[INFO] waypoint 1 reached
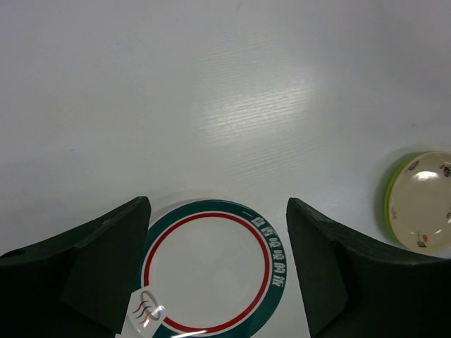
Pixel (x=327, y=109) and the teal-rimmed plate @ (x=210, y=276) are 26.4 centimeters apart.
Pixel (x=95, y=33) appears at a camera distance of 30.1 centimeters.
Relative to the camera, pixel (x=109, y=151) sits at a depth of 30.9 centimeters.
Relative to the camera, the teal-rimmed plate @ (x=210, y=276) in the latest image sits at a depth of 34.6 centimeters.
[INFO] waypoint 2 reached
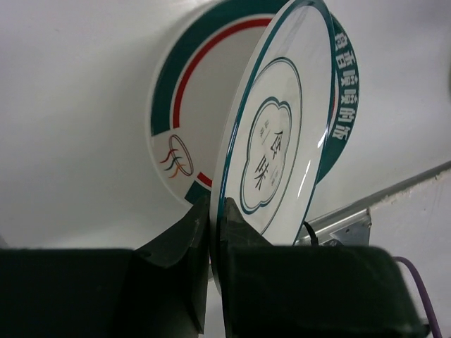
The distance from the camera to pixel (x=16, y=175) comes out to 19.6 centimeters.
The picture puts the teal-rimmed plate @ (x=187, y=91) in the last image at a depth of 21.5 centimeters.
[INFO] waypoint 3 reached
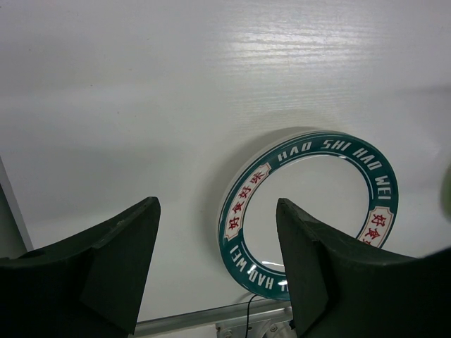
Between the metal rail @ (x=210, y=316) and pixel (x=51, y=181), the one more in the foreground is pixel (x=51, y=181).
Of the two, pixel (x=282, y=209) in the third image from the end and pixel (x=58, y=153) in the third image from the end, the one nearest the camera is pixel (x=58, y=153) in the third image from the end.
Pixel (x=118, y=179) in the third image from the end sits 31.2 centimeters from the camera.
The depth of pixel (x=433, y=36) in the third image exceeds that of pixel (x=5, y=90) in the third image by 5.5 centimeters.
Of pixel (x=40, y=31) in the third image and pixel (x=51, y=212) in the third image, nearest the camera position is pixel (x=40, y=31) in the third image.
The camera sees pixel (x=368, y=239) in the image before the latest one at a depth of 38.7 centimeters.
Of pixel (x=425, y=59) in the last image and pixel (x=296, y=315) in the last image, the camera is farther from pixel (x=425, y=59) in the last image.
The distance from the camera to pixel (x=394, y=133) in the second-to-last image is 32.3 centimeters.
